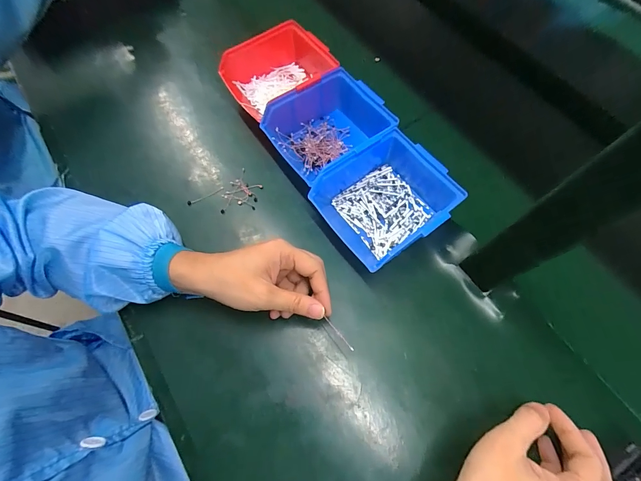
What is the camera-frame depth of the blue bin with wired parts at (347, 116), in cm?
42.0
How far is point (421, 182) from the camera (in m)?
0.35
